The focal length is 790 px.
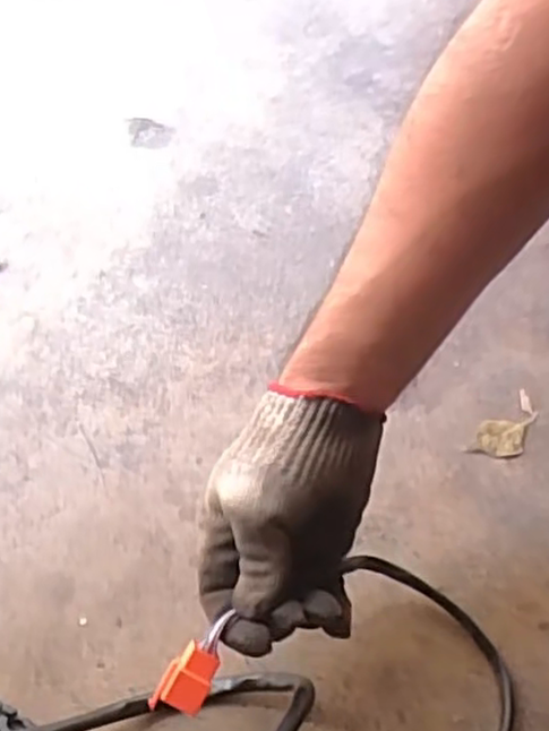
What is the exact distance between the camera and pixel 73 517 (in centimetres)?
53.8

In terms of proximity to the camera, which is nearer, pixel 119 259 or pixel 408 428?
pixel 408 428

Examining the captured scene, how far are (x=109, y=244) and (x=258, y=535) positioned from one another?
36.5 cm

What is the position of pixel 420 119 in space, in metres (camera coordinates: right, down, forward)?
(0.063, -0.108, 0.361)

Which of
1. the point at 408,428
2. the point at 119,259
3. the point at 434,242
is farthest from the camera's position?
the point at 119,259

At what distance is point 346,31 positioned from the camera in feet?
2.885

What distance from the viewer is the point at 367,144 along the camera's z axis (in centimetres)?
77.1

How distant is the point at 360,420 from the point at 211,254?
31.6cm

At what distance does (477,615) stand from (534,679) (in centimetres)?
5.0

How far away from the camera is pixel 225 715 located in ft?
1.554

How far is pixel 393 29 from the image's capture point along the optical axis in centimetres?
89.0

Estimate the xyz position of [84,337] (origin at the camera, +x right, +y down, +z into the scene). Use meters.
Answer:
(-0.155, -0.022, 0.627)

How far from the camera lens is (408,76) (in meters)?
0.835

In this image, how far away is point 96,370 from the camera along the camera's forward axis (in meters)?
0.609

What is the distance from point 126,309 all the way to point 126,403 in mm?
90

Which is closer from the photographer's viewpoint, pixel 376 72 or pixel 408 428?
pixel 408 428

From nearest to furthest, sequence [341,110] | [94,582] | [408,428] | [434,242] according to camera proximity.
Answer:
[434,242]
[94,582]
[408,428]
[341,110]

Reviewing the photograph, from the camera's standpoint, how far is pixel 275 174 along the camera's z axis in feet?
2.450

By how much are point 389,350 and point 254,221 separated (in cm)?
34.0

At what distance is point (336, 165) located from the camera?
75.0cm

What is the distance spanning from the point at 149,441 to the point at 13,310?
0.572ft

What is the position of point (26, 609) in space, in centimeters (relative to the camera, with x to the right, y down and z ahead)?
(-16.5, 16.2, 50.1)

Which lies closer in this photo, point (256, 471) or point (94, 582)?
point (256, 471)
